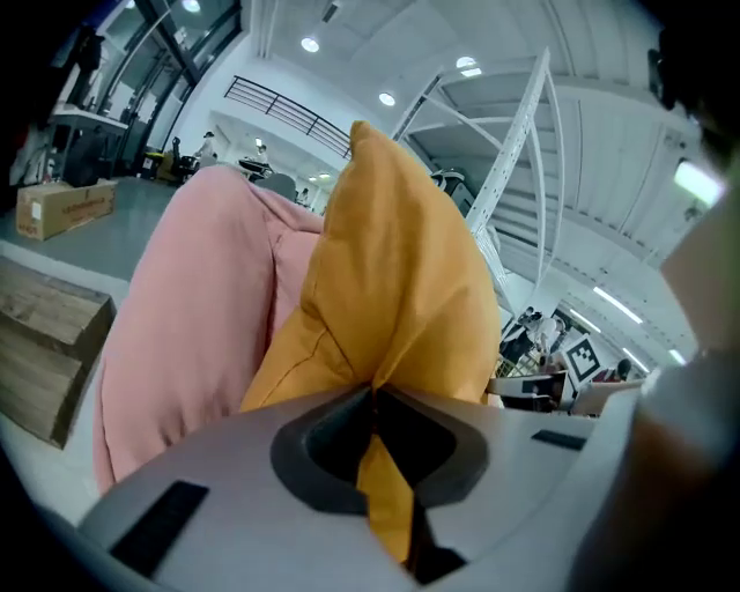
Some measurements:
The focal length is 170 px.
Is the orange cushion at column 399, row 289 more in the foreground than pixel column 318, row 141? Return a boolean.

True

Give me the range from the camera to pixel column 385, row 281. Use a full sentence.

From the lens, pixel column 385, row 281 is about 11 centimeters away.

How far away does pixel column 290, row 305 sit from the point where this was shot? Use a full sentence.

In camera coordinates, pixel column 290, row 305 has a depth of 19 centimeters.

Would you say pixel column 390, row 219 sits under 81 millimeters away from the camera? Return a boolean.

False

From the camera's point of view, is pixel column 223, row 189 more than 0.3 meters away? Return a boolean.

False

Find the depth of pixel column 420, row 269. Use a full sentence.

The estimated depth of pixel column 420, row 269 from the camera is 10 centimeters.

